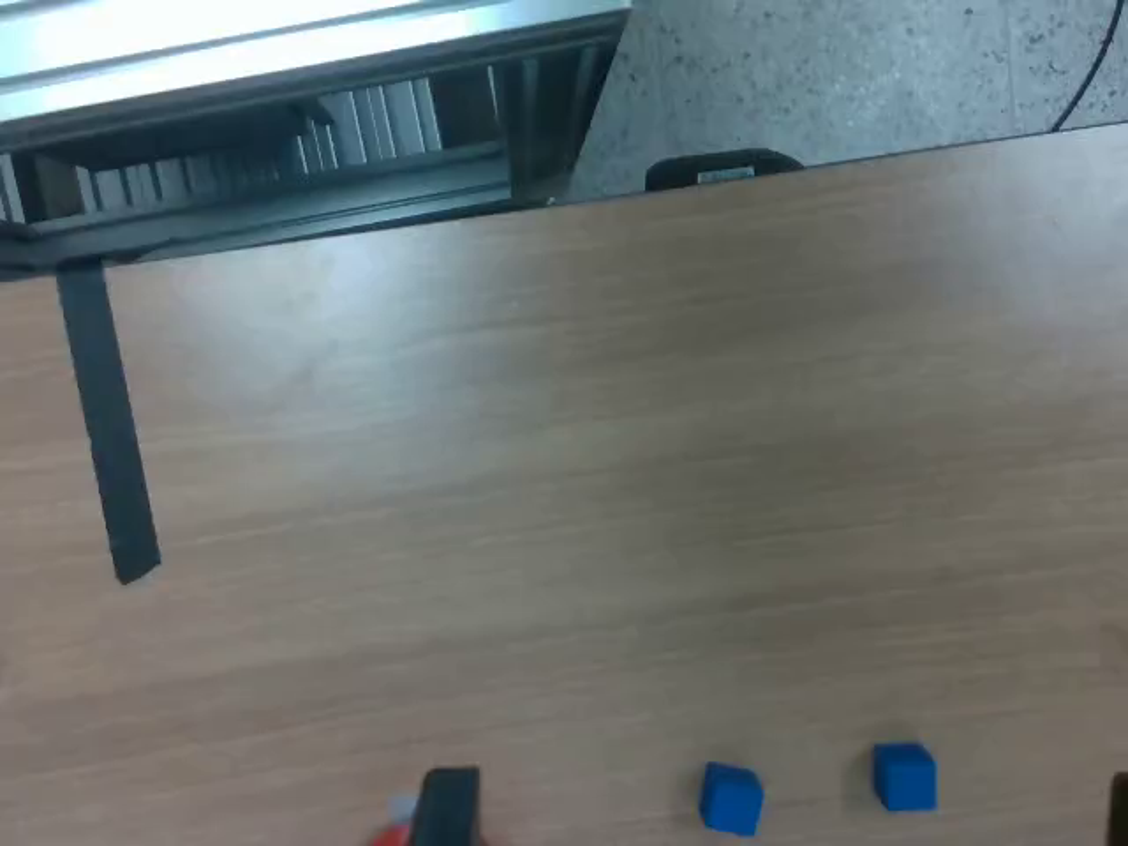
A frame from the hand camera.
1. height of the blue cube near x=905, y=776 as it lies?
~2.5 centimeters
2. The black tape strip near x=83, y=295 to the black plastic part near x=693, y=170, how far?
~49.8 centimeters
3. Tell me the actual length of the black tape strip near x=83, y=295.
~15.9 centimeters
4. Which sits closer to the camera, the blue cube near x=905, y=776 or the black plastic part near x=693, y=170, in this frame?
the blue cube
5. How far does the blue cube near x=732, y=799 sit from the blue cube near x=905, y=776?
~8.9 centimeters
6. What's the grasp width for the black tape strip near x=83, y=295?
~2.2 centimeters
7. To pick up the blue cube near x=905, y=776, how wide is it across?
~3.1 centimeters
